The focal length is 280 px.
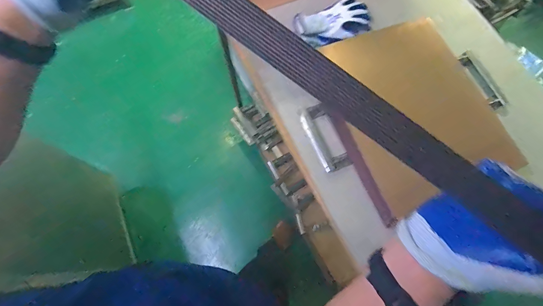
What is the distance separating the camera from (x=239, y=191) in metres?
1.48

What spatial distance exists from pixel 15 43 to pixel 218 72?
1348 mm

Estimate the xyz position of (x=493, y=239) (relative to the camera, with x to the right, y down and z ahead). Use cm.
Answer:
(17.3, 6.8, 21.1)

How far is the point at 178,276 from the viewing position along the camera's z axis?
468 mm

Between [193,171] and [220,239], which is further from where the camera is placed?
[193,171]

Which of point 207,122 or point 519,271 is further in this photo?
point 207,122

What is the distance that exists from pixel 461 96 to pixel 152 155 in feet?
4.97

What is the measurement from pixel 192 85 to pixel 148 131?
367 mm

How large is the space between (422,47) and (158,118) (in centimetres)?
142.4

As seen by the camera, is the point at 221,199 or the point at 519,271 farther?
the point at 221,199

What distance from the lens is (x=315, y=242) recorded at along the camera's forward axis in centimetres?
123.4

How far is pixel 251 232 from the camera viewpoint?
1.36m

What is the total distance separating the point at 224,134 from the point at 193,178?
0.30m

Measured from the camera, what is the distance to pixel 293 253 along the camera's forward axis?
1259 mm

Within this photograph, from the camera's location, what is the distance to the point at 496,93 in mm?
712

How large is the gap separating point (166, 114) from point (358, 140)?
47.77 inches

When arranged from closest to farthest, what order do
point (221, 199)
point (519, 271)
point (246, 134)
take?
1. point (519, 271)
2. point (246, 134)
3. point (221, 199)

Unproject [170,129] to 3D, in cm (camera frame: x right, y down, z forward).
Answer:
(-59.0, -13.4, 165.4)

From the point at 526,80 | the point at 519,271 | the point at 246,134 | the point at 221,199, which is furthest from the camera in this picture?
the point at 221,199

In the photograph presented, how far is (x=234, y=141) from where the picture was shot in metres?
1.57

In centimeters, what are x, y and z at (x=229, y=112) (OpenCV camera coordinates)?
(-24.0, -23.0, 161.6)

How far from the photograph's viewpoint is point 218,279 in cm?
50.7

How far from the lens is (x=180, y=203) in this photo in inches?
60.11
